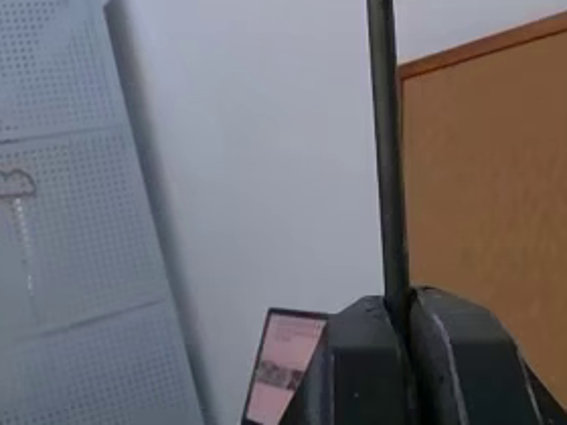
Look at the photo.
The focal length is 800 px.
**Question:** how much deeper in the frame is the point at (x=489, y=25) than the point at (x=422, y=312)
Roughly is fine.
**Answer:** Approximately 768mm.

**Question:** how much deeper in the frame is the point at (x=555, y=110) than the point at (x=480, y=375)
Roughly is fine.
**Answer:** Approximately 688mm.

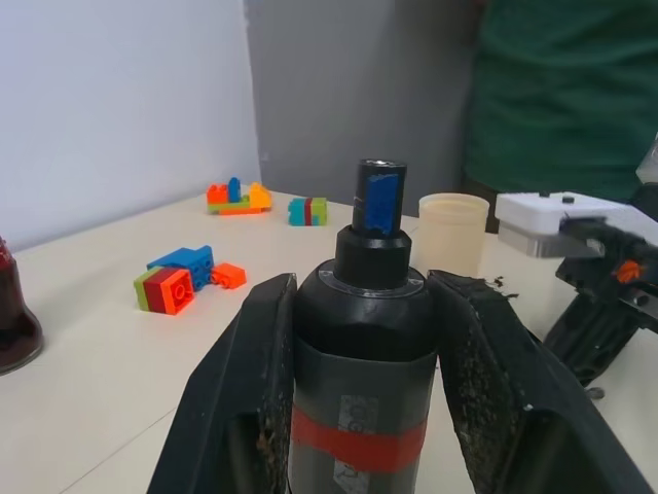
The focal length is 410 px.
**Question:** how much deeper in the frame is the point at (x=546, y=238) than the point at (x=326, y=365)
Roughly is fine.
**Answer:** Approximately 109mm.

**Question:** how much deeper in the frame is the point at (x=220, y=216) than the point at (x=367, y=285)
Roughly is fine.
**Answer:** Approximately 569mm.

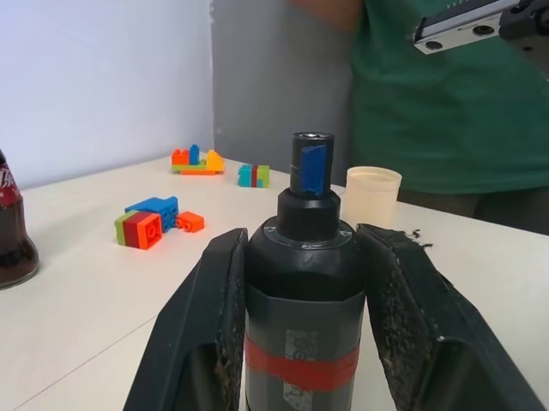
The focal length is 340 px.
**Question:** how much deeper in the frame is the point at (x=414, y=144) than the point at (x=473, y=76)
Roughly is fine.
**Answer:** Approximately 90mm.

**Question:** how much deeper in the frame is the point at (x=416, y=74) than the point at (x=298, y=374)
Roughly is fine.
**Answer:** Approximately 452mm.

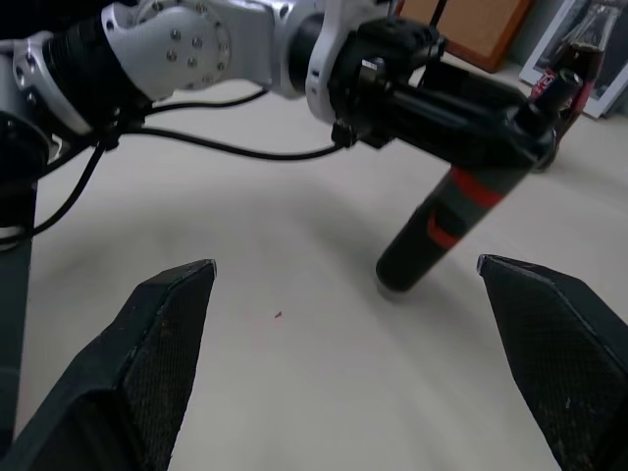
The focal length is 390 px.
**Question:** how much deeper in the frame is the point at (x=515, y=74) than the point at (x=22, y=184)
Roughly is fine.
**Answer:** Approximately 518mm.

